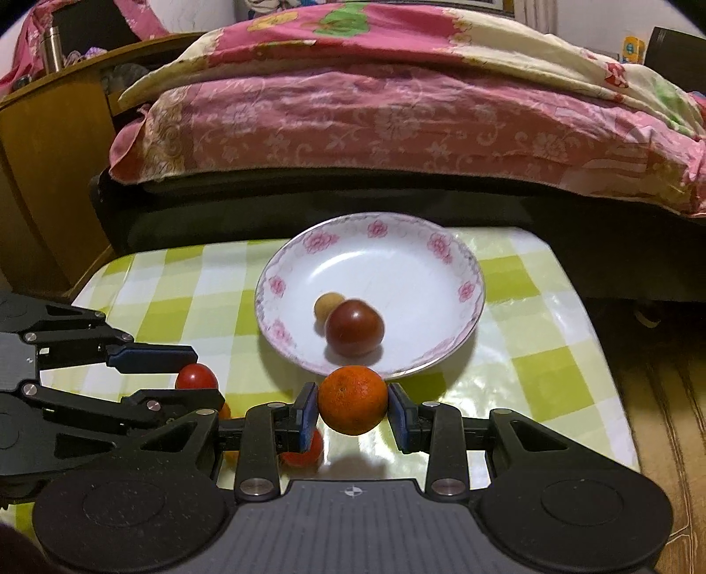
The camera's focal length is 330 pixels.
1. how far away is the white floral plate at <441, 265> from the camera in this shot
I'd say 27.9 cm.
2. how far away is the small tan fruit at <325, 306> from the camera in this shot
I'd say 24.5 cm.
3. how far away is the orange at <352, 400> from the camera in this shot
I'd say 12.5 cm.
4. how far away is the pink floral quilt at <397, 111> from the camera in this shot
I'd say 26.5 cm.
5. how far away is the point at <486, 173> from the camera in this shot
I'd say 29.1 cm.
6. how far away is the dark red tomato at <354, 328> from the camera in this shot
I'd say 21.7 cm.
